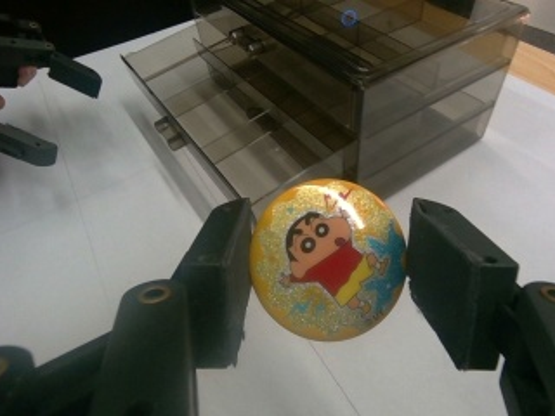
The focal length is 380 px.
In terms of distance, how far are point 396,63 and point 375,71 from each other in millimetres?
13

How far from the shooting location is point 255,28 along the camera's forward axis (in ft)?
0.811

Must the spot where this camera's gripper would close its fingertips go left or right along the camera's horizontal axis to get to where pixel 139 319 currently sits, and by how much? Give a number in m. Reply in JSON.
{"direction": "left", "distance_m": 0.037}

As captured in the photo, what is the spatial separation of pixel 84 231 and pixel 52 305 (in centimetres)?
5.8

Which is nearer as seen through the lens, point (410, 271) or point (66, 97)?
point (410, 271)

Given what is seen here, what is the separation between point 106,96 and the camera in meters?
0.397

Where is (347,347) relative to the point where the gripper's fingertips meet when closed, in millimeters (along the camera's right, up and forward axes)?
(24, -70, 93)

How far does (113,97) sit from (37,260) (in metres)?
0.194

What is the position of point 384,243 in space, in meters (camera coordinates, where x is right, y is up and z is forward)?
(0.025, -0.008, 0.085)

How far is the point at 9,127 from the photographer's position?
263 mm

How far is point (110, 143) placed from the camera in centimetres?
34.9

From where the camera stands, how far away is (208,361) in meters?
0.074

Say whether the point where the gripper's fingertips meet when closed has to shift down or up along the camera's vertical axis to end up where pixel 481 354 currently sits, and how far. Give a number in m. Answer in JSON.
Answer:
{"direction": "down", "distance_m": 0.022}

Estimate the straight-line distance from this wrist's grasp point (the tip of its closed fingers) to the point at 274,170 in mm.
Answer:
183

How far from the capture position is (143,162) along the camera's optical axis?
1.071ft

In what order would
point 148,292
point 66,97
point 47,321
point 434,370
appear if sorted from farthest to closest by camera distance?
point 66,97 → point 47,321 → point 434,370 → point 148,292

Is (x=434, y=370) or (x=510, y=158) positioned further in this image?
(x=510, y=158)

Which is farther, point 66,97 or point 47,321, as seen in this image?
point 66,97

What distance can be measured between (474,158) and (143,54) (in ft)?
0.939

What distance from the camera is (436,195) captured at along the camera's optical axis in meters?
0.263

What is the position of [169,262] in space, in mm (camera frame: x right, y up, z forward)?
(-72, -37, 257)

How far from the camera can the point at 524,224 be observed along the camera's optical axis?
239 mm

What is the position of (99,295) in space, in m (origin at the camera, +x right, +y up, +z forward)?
(-0.113, -0.056, 0.247)

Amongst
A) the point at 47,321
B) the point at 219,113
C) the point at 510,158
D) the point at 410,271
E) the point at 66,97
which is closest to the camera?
the point at 410,271

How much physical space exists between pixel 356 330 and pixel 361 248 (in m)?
0.019

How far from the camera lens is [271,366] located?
204 mm

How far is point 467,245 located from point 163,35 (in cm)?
49.9
